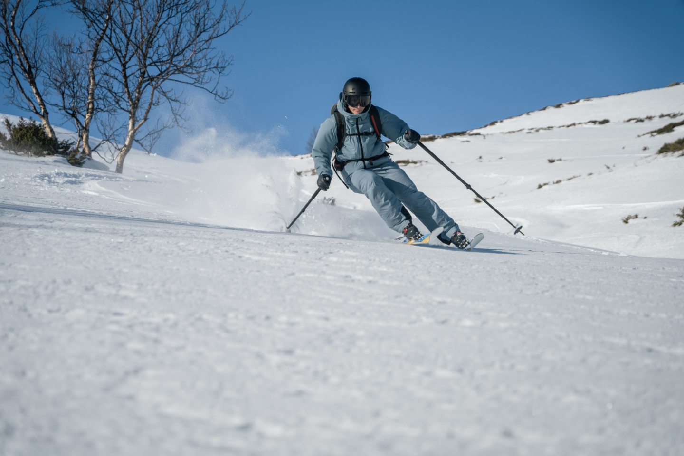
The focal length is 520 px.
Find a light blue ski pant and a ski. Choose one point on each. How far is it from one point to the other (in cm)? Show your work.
Light blue ski pant: at (394, 195), depth: about 492.2 cm
Ski: at (424, 237), depth: about 480.8 cm
Gap in the image plane: about 47.2 cm
Depth gap = 492.2 - 480.8 = 11.4 cm
Distance = sqrt(gap in the image plane^2 + depth gap^2) = sqrt(47.2^2 + 11.4^2) = 48.6 cm
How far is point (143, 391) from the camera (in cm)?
177.1
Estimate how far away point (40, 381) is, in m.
1.776
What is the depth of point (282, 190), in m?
7.377
